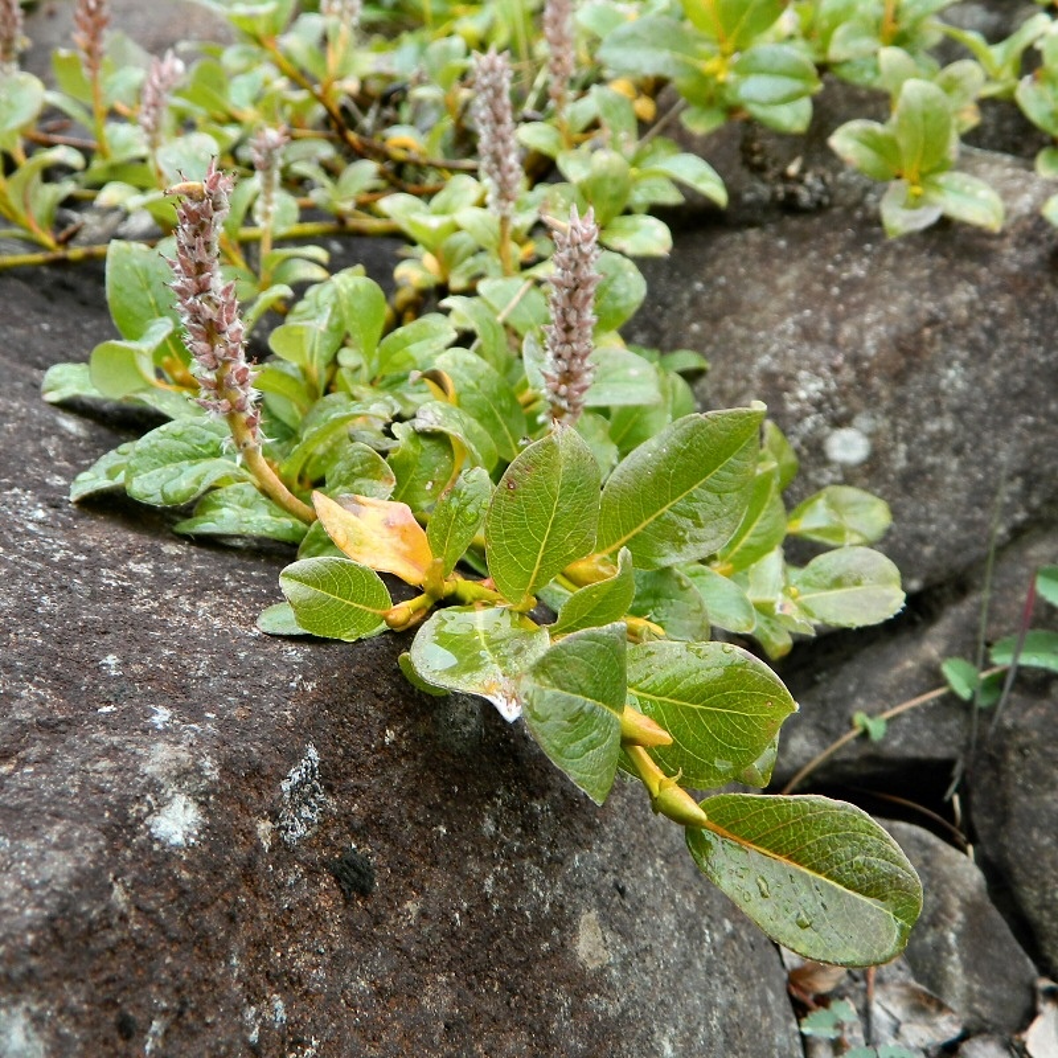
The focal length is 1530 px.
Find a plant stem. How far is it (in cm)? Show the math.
Pixel: (880, 716)
Edges: (782, 790), (1004, 665)
Size in pixels = sqrt((1004 - 782)^2 + (790 - 665)^2) = 255 px
Actual size: about 6.0 cm
Distance from the camera = focal length * actual size / size in pixels = 1530 * 6.0 / 255 = 36.0 cm
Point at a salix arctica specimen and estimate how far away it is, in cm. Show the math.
Pixel: (218, 328)
Edges: (187, 183), (287, 511)
Size in pixels = sqrt((287 - 187)^2 + (511 - 183)^2) = 343 px
Actual size: about 5.4 cm
Distance from the camera = focal length * actual size / size in pixels = 1530 * 5.4 / 343 = 24.1 cm
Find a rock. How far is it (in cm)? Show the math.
Pixel: (966, 939)
Edges: (905, 823), (1008, 1032)
Size in pixels = sqrt((1008 - 905)^2 + (1032 - 823)^2) = 233 px
Actual size: about 5.0 cm
Distance from the camera = focal length * actual size / size in pixels = 1530 * 5.0 / 233 = 32.8 cm
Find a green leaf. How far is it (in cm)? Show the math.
Pixel: (811, 876)
Edges: (702, 807), (911, 926)
Size in pixels = sqrt((911 - 702)^2 + (926 - 807)^2) = 241 px
Actual size: about 3.8 cm
Distance from the camera = focal length * actual size / size in pixels = 1530 * 3.8 / 241 = 24.1 cm
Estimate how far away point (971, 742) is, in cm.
34.8
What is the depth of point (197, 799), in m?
0.228
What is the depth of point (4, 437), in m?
0.289
